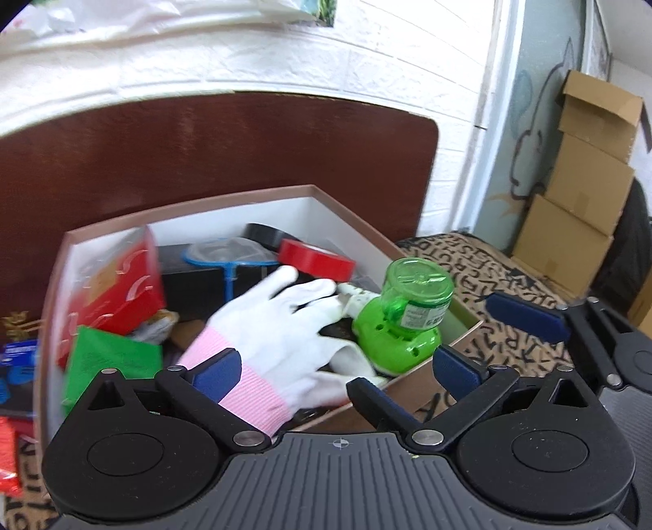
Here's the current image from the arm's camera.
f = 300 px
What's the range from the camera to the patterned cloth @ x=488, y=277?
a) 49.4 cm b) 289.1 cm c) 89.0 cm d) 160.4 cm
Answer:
a
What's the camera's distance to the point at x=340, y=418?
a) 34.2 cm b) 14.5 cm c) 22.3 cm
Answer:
b
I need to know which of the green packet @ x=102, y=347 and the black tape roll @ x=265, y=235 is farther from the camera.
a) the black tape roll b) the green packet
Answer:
a
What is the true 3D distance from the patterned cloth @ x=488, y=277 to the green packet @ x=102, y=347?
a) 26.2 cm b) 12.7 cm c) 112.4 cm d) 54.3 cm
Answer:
d
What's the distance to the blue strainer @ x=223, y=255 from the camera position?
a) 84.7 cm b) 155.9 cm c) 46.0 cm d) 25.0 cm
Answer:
d
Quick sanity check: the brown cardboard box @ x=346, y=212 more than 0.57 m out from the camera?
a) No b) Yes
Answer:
a
